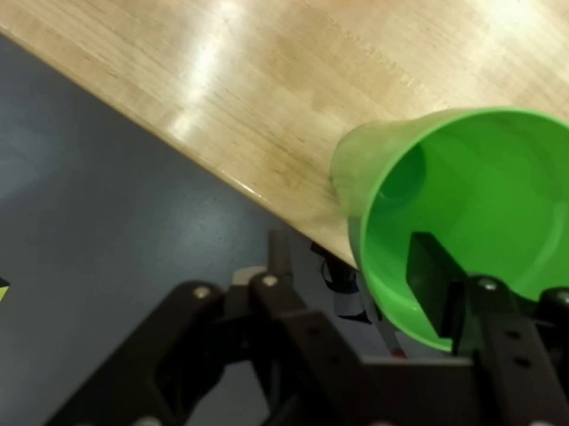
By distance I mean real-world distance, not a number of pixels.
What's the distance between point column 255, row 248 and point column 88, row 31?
Around 42.8 in.
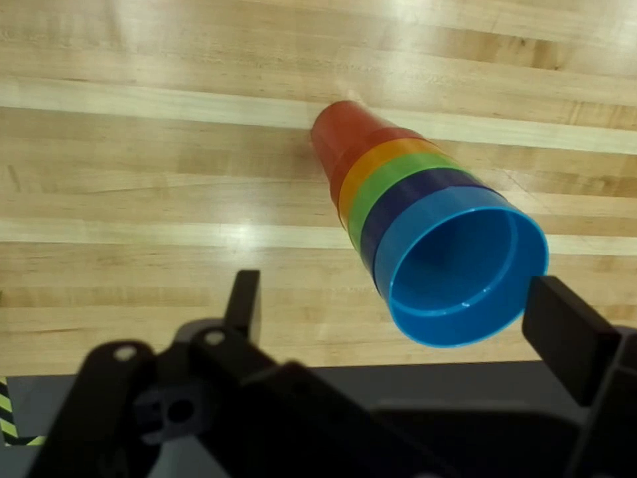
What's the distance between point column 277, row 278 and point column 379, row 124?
Around 9.2 in.
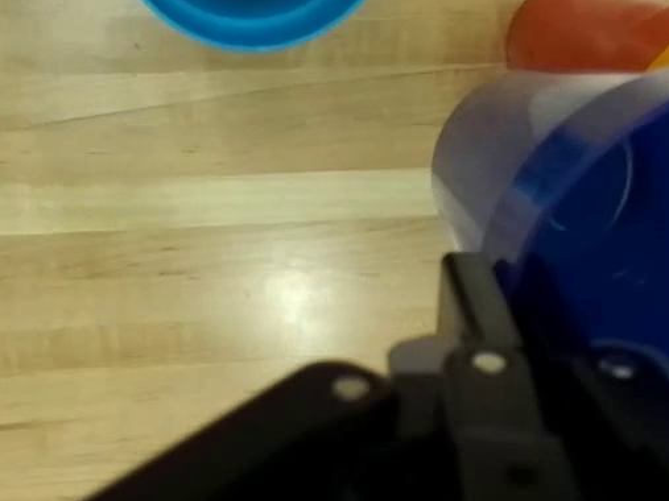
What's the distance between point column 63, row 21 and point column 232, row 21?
Around 5.8 in.
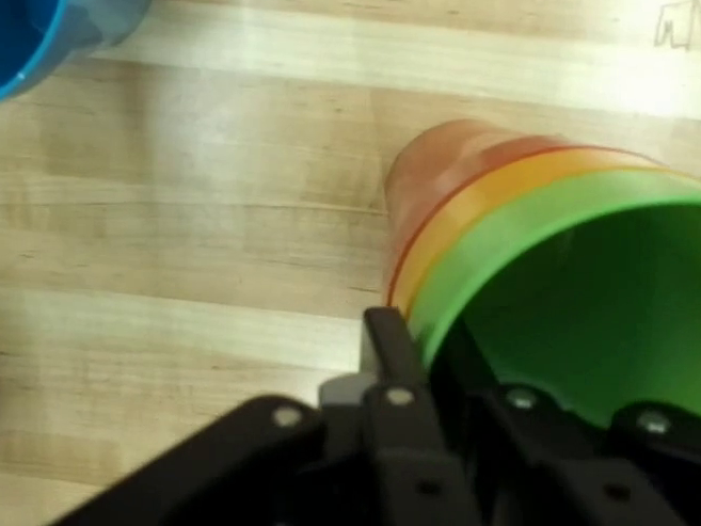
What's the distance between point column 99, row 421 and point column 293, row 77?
Around 7.6 in.
